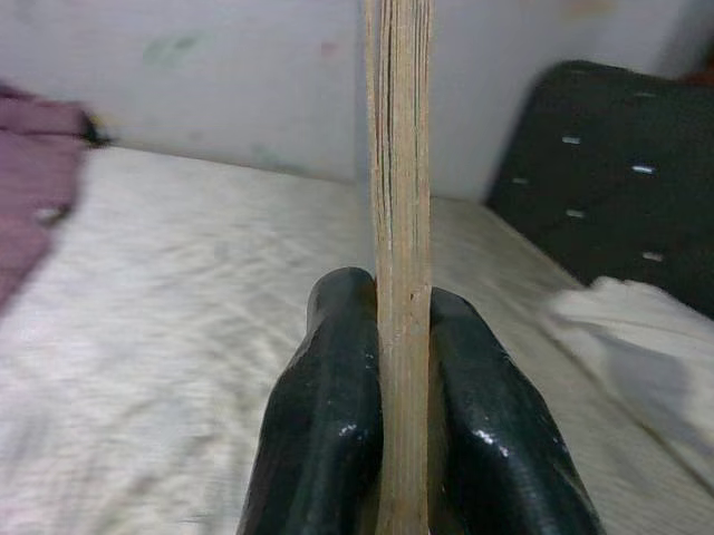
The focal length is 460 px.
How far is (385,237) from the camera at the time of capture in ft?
0.239

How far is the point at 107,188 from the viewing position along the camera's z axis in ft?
3.376

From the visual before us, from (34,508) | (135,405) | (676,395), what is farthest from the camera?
(676,395)

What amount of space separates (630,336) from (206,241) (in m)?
0.852

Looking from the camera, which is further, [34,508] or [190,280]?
[190,280]

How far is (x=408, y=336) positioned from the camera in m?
0.070

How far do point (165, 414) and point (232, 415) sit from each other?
0.081 meters

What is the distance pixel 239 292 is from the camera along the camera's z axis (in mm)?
821

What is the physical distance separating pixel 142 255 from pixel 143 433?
1.340 feet

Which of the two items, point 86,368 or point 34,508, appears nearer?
point 34,508

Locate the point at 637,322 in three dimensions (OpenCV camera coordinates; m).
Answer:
(0.530, 0.110, 0.852)

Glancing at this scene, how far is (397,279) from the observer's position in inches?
2.81

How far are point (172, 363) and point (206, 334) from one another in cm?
8.0

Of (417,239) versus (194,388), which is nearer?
(417,239)

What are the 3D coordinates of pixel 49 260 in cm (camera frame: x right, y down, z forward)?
(-52.8, -0.8, 76.7)

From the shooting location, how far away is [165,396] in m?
0.587

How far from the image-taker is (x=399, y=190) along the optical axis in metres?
0.074

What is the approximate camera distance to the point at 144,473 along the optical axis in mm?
493

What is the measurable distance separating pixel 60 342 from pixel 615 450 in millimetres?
856

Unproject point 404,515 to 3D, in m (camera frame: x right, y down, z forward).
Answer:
(0.007, 0.038, 0.069)

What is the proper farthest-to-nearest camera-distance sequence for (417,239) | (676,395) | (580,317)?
(580,317) → (676,395) → (417,239)

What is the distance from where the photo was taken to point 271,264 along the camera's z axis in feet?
3.058

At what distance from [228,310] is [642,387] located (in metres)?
0.733
